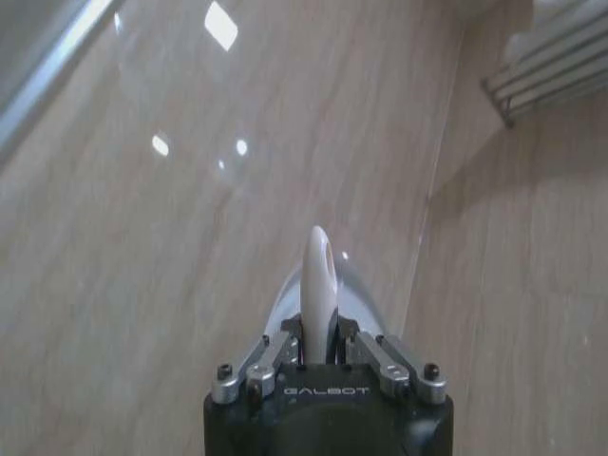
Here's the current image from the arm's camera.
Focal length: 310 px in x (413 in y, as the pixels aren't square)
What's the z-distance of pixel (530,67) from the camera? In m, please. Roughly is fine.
about 0.95 m

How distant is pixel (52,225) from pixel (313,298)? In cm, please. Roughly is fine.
about 60 cm

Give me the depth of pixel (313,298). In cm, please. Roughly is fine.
about 18 cm

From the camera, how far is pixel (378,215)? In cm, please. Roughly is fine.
about 108 cm

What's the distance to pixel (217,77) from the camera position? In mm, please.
about 774 mm

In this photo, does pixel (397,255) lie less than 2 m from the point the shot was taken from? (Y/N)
Y

